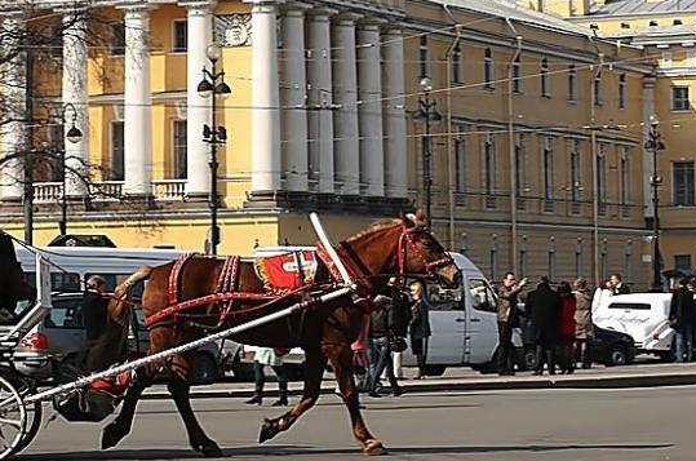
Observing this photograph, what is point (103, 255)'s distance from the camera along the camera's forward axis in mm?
49306

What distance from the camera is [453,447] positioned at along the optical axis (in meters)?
22.3

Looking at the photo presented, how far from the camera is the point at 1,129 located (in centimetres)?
7044

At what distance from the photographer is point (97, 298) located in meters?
21.5

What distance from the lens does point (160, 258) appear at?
48806 mm

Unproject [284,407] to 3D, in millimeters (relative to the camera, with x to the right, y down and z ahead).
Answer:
(-872, 2431, 31963)

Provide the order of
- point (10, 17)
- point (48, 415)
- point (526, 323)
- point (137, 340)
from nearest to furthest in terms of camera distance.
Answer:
point (48, 415) → point (137, 340) → point (526, 323) → point (10, 17)

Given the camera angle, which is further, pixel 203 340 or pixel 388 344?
pixel 388 344

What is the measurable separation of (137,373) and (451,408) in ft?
37.3

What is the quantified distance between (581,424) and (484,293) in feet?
74.5

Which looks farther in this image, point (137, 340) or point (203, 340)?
point (137, 340)

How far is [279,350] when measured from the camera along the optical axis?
21322 mm

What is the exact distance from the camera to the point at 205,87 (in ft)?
205

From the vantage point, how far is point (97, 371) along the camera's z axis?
20.0 m

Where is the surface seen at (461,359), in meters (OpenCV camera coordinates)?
(2.28, 2.60, 46.96)

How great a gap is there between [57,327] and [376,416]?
33.9 ft

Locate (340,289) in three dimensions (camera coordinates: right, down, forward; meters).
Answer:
(-0.07, 0.53, 20.61)

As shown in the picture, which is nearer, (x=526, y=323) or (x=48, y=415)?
(x=48, y=415)

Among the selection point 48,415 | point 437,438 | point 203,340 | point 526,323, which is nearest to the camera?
point 203,340

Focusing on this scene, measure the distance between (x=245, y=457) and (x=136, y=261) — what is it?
28476 millimetres

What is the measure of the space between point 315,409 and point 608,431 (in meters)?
6.23

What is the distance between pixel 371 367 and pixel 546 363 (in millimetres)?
9742

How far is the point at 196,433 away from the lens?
20423mm
